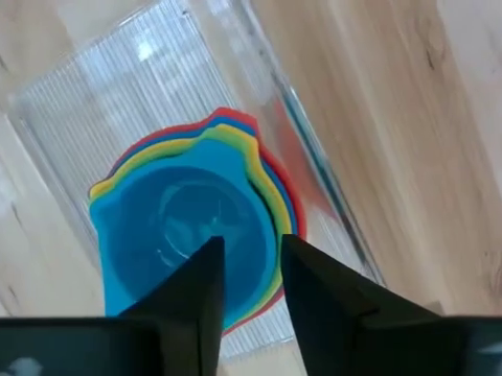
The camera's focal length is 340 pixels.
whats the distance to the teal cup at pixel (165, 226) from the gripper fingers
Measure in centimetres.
Close to 3.6 centimeters.
